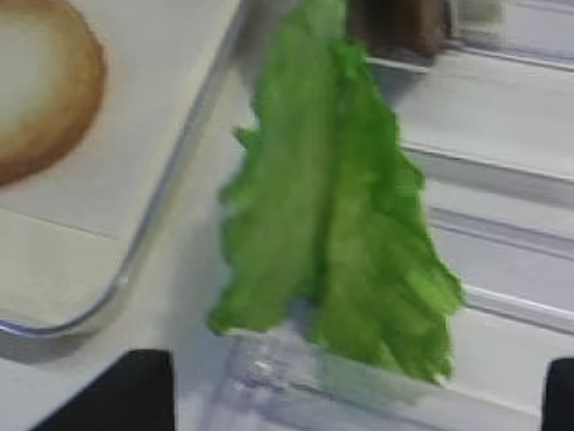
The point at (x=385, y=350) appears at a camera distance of 28 centimeters.
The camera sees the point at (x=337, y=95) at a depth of 26 centimeters.
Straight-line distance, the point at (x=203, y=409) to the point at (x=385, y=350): 8 centimeters.
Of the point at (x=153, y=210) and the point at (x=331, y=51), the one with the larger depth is the point at (x=153, y=210).
